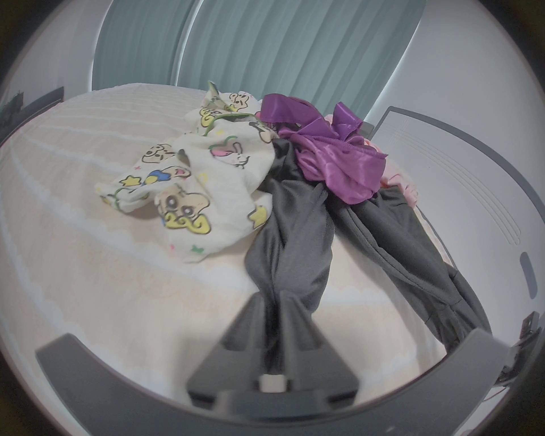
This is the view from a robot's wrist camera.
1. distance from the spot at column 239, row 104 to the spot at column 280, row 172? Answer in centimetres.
About 13.6 centimetres.
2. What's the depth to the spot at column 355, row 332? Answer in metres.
About 0.095 metres.
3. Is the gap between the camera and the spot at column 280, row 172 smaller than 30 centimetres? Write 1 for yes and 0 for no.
1
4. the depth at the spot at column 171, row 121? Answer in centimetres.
About 23.9 centimetres.
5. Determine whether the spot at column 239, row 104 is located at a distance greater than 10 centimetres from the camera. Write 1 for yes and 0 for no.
1
